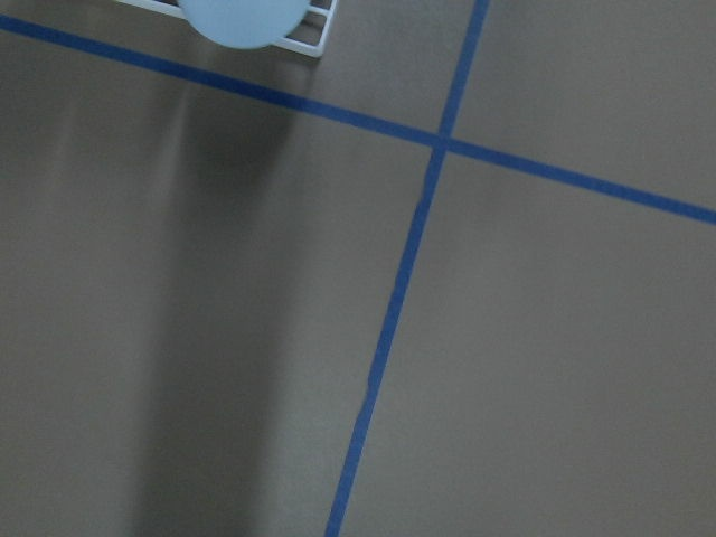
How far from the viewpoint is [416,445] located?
1.221ft

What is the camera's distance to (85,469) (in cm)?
36.8

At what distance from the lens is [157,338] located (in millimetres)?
367

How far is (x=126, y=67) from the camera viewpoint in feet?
1.188

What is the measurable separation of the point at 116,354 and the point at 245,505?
0.464 ft

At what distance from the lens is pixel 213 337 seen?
0.367 meters

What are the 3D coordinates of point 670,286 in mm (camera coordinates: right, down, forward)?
(225, 15, 373)

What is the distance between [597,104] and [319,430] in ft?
1.005

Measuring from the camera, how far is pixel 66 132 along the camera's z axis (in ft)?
1.188

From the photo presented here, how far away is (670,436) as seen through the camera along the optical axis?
1.232 feet

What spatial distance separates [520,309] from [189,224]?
24.3 centimetres

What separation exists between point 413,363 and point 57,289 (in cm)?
25.7

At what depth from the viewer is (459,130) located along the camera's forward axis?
0.368m

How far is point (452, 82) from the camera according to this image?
0.367 metres

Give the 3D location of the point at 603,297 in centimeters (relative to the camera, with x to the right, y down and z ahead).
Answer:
(17.6, 2.2, 37.2)

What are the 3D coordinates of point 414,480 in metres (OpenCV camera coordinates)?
(0.040, 0.154, 0.373)

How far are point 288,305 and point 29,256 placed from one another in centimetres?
18.5

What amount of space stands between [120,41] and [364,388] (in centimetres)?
29.9
